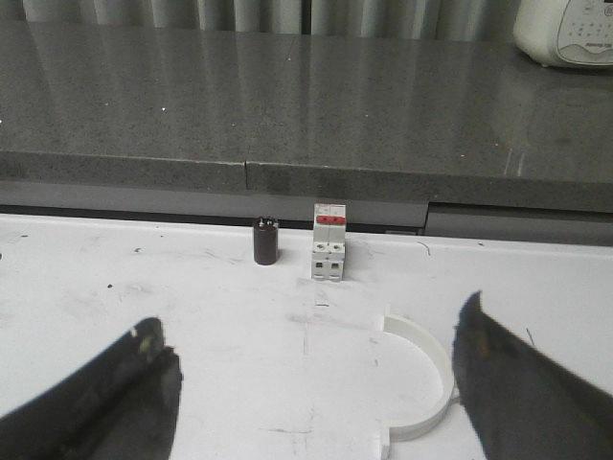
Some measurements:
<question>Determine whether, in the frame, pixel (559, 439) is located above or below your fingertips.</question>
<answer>In the frame, pixel (559, 439) is below the fingertips.</answer>
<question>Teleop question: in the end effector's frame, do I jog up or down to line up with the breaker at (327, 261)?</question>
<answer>Move down.</answer>
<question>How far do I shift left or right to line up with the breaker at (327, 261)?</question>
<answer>Close to 2.0 cm to the right.</answer>
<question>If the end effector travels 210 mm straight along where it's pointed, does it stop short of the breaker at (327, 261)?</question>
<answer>yes</answer>
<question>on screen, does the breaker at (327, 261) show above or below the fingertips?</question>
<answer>The breaker at (327, 261) appears above the fingertips in the 2D image.</answer>
